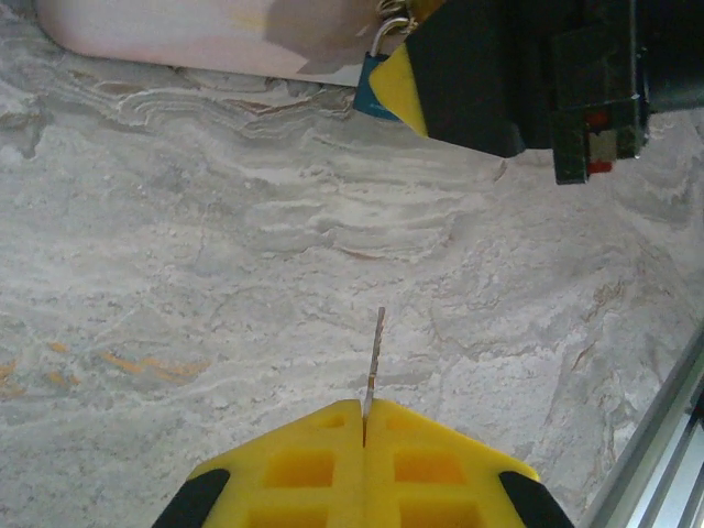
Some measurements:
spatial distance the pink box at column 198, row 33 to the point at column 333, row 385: 14.9 cm
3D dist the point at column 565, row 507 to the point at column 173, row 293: 22.9 cm
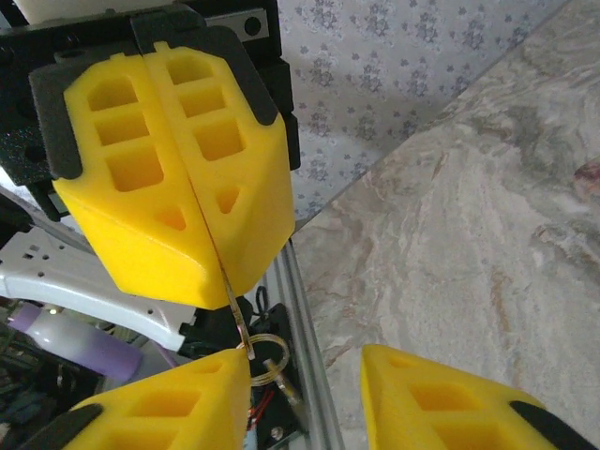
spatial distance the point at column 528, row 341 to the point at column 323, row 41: 50.3 cm
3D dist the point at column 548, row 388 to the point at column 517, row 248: 13.4 cm
